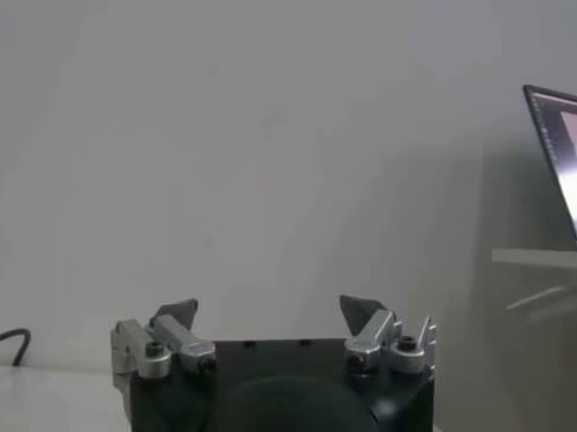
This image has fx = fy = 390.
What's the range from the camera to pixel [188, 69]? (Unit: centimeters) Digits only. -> 53.3
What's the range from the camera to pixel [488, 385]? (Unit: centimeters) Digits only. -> 60.6
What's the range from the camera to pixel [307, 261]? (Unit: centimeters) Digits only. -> 55.8
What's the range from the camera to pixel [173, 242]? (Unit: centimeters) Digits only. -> 52.0
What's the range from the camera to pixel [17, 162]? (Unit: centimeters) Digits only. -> 48.3
